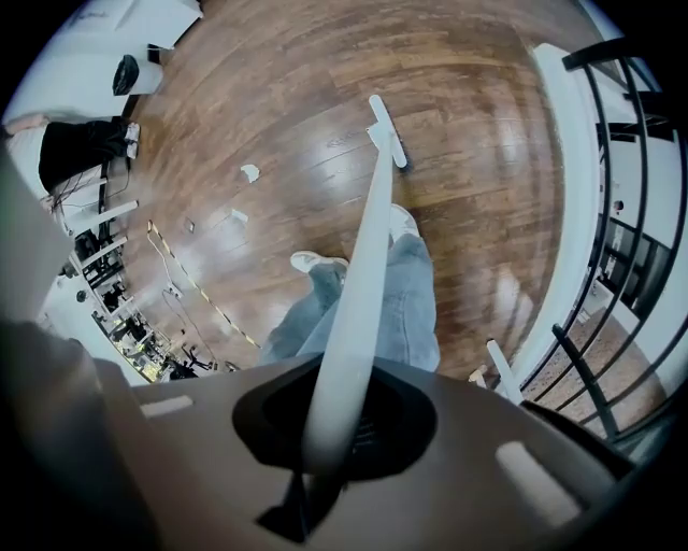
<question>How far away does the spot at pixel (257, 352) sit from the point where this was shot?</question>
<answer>136.7 centimeters</answer>
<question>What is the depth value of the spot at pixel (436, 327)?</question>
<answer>82.6 centimeters</answer>
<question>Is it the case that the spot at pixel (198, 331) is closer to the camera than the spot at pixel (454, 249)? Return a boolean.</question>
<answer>false</answer>
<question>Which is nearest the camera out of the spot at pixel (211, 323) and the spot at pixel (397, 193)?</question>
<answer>the spot at pixel (397, 193)</answer>
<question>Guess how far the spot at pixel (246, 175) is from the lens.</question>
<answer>58.5 centimeters</answer>
